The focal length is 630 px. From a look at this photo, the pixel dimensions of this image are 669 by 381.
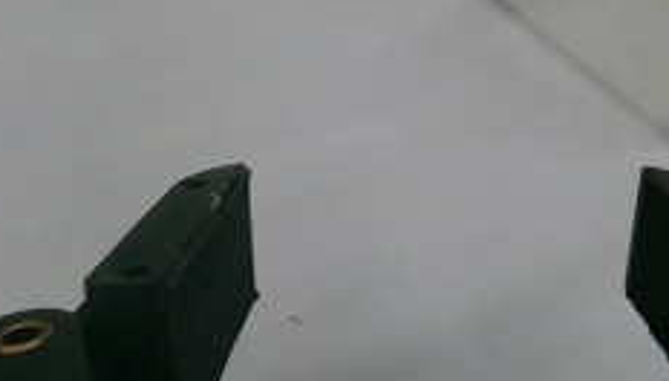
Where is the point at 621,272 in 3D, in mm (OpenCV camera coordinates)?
(87, 25, 184)

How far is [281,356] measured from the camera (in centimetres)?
17.5

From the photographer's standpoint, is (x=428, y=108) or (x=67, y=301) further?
(x=428, y=108)

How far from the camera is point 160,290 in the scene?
7.0 cm

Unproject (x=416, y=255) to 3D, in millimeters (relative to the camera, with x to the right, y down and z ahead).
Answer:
(26, 20, 192)

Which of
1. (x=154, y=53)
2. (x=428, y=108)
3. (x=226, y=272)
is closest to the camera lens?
(x=226, y=272)

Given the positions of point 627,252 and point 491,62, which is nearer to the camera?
point 627,252

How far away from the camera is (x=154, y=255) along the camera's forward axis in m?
0.076

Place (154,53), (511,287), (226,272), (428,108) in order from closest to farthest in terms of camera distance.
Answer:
(226,272)
(511,287)
(428,108)
(154,53)

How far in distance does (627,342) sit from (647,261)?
0.278 feet

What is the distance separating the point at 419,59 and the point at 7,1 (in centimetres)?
18.4

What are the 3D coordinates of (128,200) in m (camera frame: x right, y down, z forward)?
(-0.067, 0.003, 0.211)

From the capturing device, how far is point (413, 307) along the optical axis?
0.182 metres

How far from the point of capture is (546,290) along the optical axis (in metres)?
0.183

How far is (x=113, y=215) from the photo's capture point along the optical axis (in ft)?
0.683

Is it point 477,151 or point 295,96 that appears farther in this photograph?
point 295,96

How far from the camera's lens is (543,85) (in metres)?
0.237

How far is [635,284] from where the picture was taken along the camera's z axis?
4.19 inches

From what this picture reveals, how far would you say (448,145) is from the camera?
220mm

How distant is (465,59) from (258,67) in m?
0.083

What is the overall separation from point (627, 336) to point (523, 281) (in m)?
0.032

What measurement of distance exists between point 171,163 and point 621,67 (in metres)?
0.165
